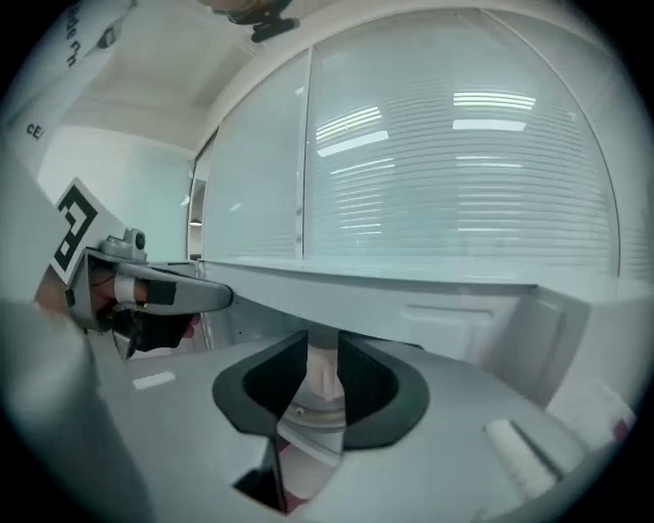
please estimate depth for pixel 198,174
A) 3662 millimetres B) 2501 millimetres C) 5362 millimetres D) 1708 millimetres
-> D)
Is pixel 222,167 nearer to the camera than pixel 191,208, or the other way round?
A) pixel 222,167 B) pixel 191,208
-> A)
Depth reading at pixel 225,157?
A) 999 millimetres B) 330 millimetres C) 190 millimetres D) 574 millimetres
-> A)
